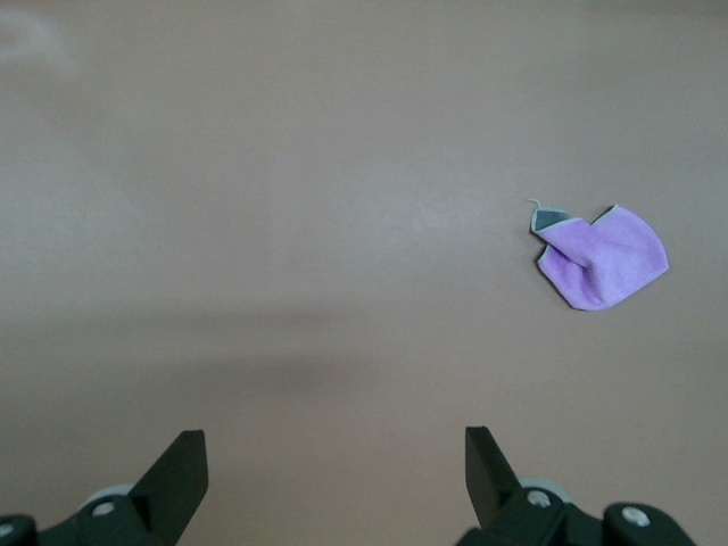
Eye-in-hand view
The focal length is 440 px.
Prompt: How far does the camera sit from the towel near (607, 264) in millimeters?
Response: 589 mm

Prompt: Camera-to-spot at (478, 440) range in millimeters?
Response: 136 mm

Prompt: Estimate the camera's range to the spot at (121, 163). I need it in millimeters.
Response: 601 mm

